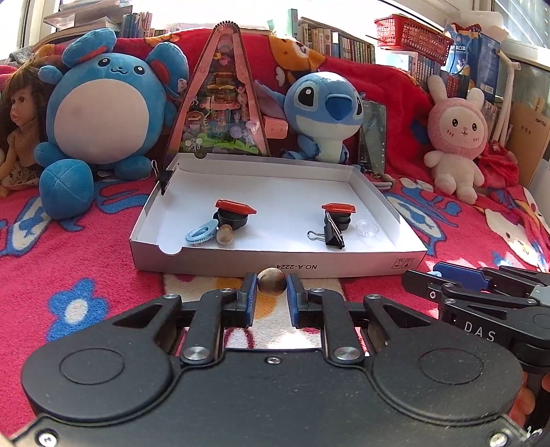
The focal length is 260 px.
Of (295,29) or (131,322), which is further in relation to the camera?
(295,29)

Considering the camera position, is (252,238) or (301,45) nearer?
(252,238)

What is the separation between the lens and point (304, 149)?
1.402 feet

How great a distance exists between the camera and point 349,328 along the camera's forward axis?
0.072 metres

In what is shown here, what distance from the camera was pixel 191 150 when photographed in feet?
1.266

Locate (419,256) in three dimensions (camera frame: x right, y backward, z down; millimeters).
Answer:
(163, -249, 45)

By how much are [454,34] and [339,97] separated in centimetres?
59.2

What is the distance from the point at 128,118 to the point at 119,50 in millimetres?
139

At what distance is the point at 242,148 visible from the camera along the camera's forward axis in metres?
0.401

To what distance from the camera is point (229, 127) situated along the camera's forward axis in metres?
0.387

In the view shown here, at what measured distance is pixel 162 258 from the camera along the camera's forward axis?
0.663ft

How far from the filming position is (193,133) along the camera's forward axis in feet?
1.247

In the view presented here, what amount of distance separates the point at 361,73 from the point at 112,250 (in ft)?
1.844

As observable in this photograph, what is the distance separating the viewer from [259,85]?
0.422m

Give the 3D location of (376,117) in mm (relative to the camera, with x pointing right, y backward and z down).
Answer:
(225, -501, -217)

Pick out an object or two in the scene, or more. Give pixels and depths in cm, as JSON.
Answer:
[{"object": "small round brown nut-like ball", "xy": [272, 280], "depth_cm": 14.1}, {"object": "black binder clip", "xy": [332, 234], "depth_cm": 28.4}, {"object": "round blue plush", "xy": [103, 117], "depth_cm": 27.3}, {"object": "red cartoon-print fleece blanket", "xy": [86, 275], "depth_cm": 18.8}, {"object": "pink rabbit plush", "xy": [457, 138], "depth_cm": 46.1}, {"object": "blue big-eared plush", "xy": [327, 110], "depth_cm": 37.8}]

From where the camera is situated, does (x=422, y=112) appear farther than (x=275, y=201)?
Yes

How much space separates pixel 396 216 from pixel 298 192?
149 mm
